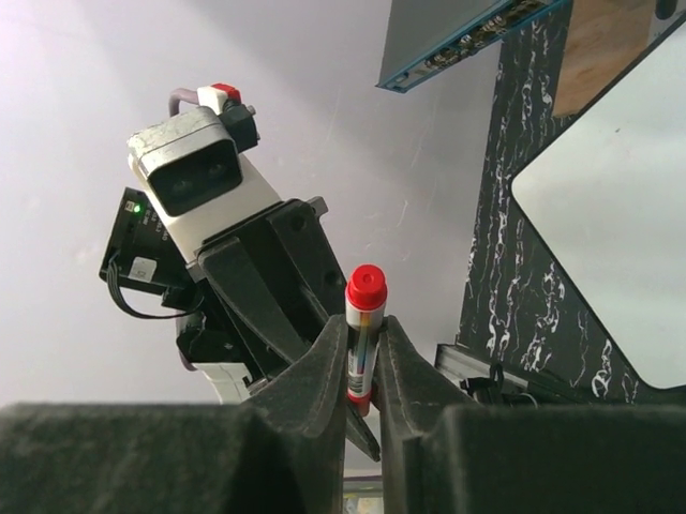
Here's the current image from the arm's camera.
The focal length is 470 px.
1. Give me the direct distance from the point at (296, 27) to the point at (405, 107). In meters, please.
Roughly 0.261 m.
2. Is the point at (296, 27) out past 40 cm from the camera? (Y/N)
Y
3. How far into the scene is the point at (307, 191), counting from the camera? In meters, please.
I'd estimate 0.911 m.
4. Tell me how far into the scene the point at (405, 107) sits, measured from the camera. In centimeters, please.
95.7 cm.
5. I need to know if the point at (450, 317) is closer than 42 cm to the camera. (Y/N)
N
